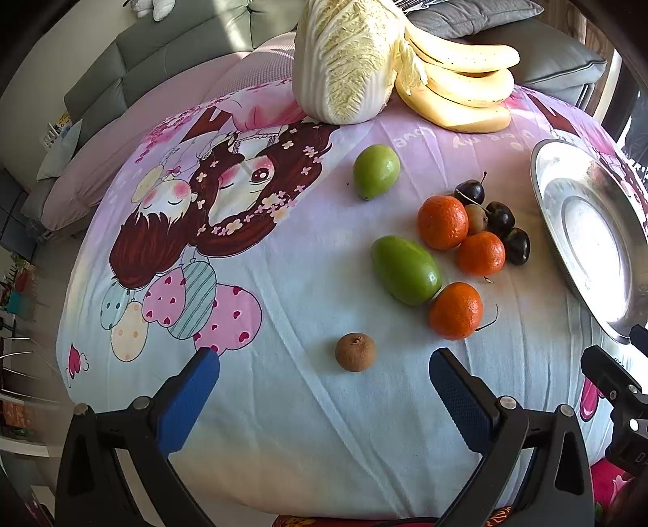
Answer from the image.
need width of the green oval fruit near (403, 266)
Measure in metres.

0.04

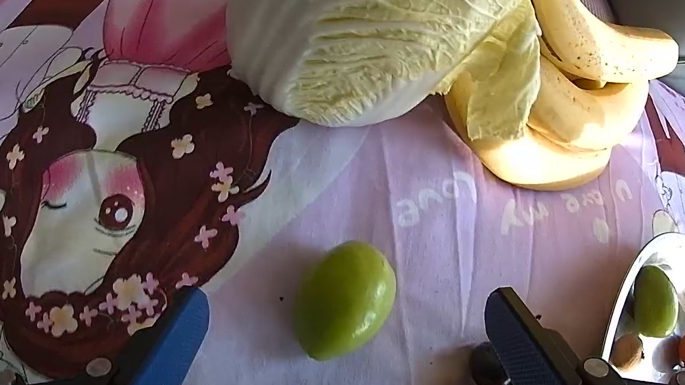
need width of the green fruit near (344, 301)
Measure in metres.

0.05

